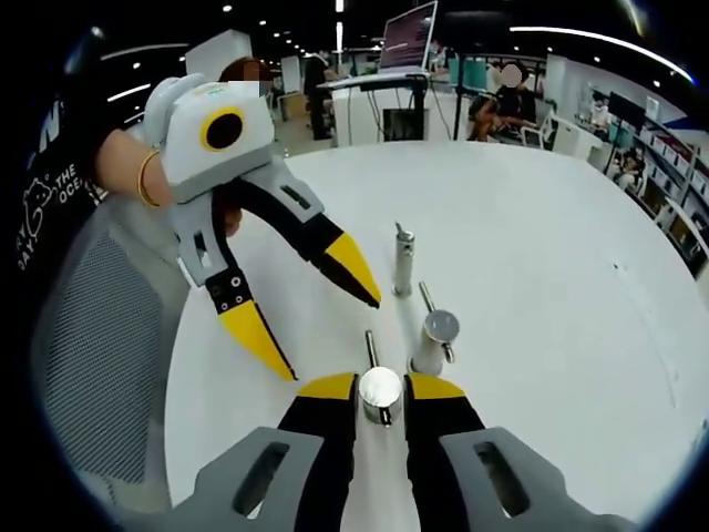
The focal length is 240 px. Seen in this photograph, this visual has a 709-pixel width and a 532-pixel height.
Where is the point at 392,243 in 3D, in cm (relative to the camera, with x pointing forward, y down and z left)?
(25.6, -3.0, -2.6)

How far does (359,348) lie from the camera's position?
0.576 feet

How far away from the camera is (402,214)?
29.3cm

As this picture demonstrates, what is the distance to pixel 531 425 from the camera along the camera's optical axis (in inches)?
4.55

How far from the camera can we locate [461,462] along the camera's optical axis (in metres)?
0.041

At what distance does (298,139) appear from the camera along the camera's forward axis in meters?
3.130

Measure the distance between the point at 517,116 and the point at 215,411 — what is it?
2.579m

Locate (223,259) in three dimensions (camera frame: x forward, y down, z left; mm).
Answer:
(110, -6, 80)

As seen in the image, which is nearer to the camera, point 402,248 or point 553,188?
point 402,248

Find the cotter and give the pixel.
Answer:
(372, 349)

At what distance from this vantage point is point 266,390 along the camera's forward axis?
0.498 ft

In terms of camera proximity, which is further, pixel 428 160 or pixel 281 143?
pixel 281 143

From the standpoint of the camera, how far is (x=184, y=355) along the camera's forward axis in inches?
6.61

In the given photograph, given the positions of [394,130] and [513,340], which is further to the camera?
[394,130]

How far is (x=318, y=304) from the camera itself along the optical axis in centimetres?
20.7

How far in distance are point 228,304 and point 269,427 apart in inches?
3.94

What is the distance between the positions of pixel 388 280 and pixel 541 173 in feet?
1.606

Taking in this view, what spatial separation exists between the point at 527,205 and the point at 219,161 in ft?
1.314
